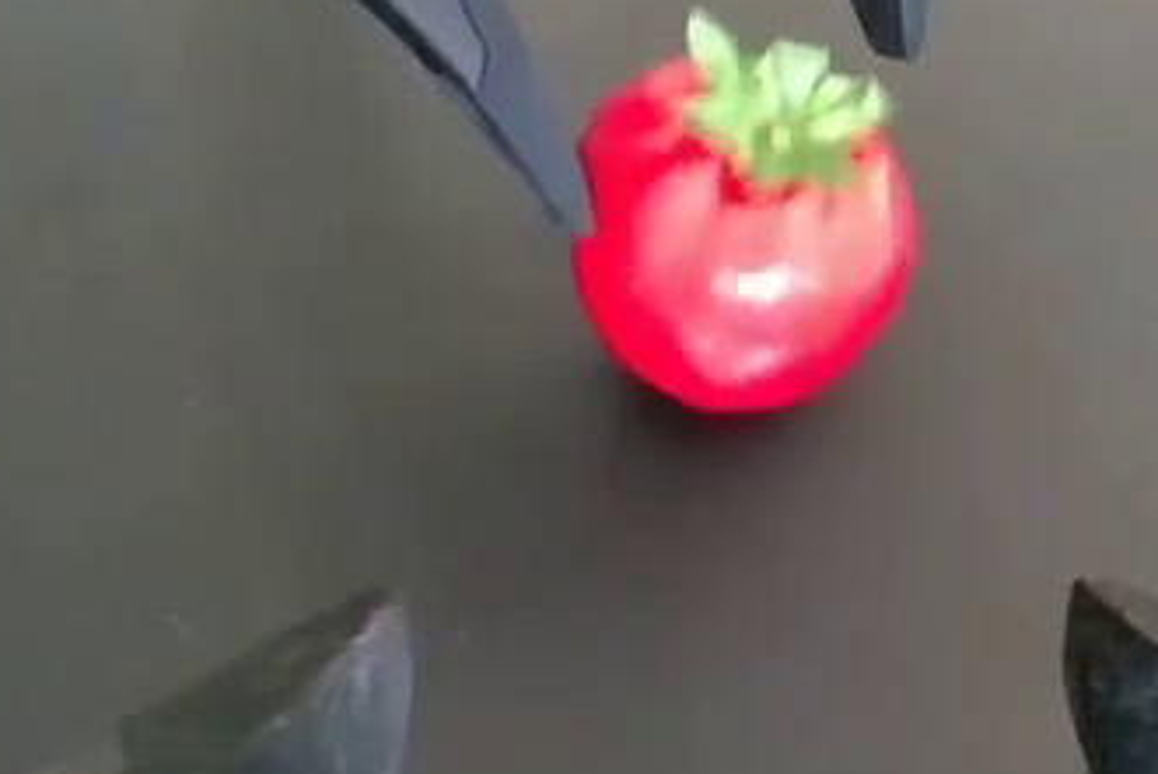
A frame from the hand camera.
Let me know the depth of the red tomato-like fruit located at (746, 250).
21.0 centimeters
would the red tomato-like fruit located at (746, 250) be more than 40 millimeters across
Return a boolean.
True
